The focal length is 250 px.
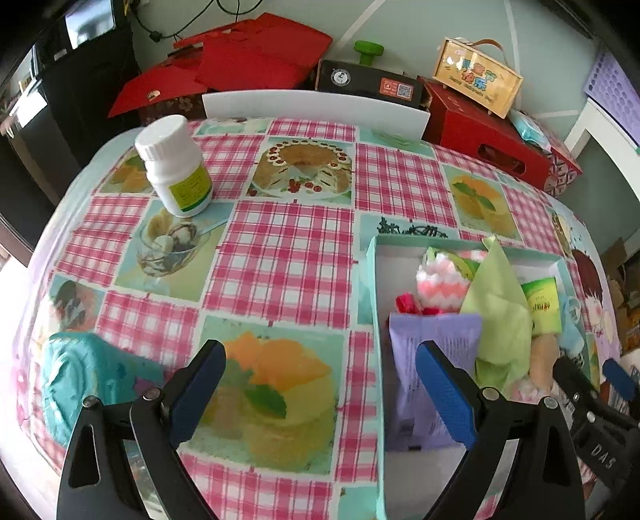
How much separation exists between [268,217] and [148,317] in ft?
0.502

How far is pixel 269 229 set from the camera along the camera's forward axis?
232mm

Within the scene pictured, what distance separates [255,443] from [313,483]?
0.054 metres

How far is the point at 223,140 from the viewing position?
29.1 centimetres

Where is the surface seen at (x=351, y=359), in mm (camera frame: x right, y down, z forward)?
(25, 65, 180)

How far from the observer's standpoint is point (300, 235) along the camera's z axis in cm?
23.1

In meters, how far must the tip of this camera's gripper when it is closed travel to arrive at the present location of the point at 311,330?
0.059

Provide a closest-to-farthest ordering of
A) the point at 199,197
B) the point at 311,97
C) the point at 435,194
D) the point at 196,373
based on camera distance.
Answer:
the point at 196,373 → the point at 199,197 → the point at 435,194 → the point at 311,97

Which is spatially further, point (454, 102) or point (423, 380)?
point (454, 102)

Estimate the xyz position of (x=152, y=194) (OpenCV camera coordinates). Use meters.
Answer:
(-0.209, -0.101, 0.245)

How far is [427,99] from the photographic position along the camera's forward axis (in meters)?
0.322

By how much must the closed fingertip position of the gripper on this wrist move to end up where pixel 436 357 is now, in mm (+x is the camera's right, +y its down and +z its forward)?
(50, 0, -39)

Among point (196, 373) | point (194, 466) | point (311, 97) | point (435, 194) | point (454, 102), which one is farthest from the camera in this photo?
point (454, 102)

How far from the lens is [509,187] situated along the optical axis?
30.0 cm

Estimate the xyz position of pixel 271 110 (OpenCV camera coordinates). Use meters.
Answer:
(-0.082, -0.286, 0.351)

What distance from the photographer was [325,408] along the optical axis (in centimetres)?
16.2

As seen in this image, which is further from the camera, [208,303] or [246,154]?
[246,154]

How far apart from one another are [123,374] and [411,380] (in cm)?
17.8

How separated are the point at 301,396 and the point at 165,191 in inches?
8.50

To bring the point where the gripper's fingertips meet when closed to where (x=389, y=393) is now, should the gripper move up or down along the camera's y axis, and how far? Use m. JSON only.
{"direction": "down", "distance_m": 0.054}

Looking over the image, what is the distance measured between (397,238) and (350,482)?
0.202m

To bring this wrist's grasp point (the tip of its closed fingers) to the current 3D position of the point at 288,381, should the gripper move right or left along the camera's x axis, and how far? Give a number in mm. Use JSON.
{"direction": "left", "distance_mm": 22}

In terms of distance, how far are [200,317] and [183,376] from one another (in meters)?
0.119

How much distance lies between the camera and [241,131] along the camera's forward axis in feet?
0.990

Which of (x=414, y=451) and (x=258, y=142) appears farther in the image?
(x=258, y=142)

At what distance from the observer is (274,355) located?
17.7cm

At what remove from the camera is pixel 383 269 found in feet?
0.693
